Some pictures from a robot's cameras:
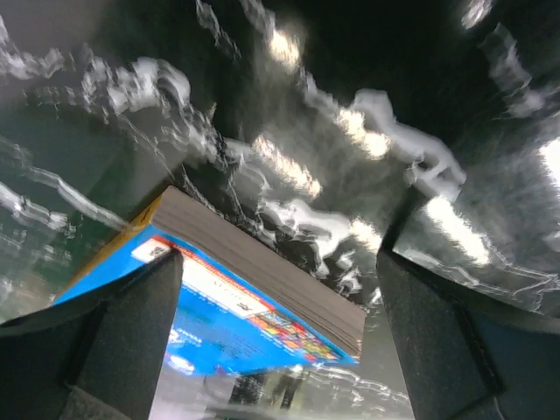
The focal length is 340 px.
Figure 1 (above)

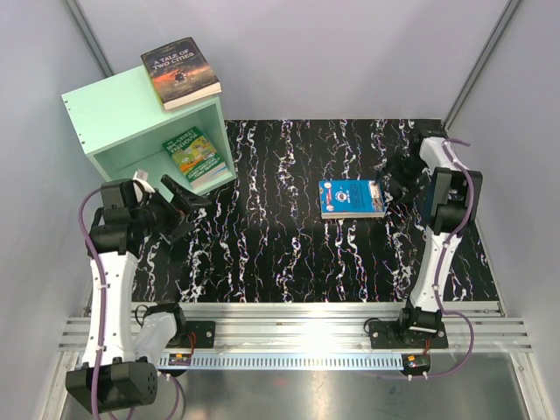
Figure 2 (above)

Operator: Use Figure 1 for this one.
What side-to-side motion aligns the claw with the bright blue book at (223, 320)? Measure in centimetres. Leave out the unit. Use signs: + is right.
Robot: -3.1
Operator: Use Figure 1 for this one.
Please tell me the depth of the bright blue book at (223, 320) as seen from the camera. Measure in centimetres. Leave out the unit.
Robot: 18.9
